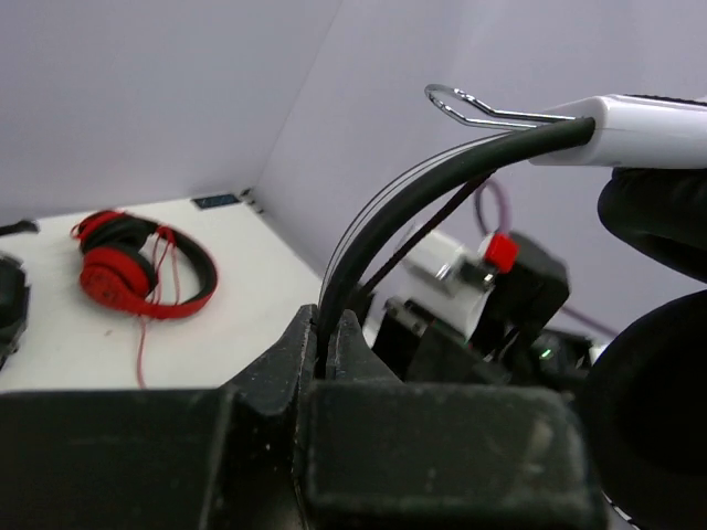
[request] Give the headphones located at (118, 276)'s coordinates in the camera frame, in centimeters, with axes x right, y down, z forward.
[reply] [-28.1, 0.9, 53.4]
